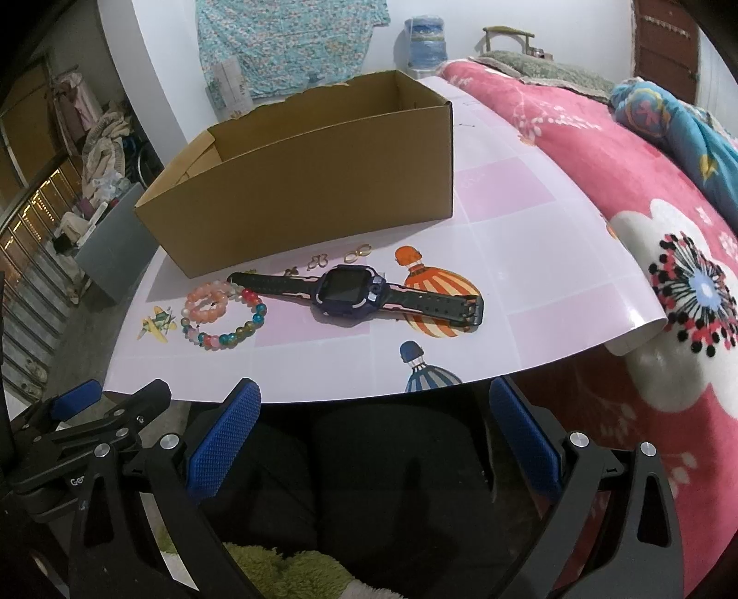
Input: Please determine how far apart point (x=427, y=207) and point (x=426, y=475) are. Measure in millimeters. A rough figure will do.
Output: 222 mm
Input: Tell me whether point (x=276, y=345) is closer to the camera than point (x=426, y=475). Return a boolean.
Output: false
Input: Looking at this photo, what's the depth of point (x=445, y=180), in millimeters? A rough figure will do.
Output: 224 mm
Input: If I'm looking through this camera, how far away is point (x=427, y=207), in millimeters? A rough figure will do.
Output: 247 mm
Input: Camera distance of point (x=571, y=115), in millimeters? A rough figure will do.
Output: 323 mm
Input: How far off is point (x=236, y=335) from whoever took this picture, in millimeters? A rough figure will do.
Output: 229 mm
